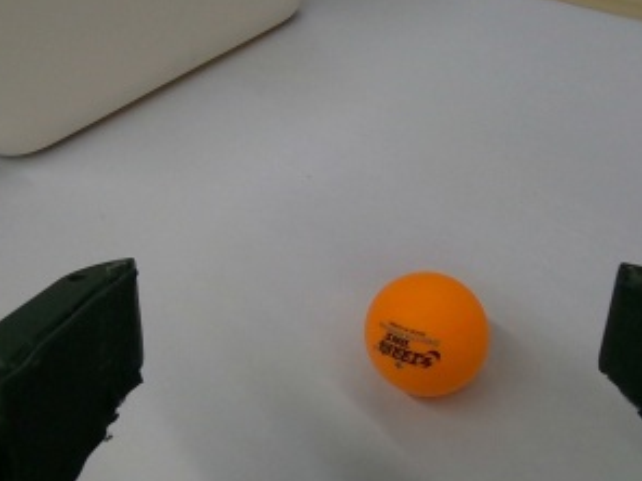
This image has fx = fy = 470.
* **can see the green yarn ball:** 0.
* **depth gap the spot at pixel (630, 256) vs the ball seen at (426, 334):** 0.046 m.
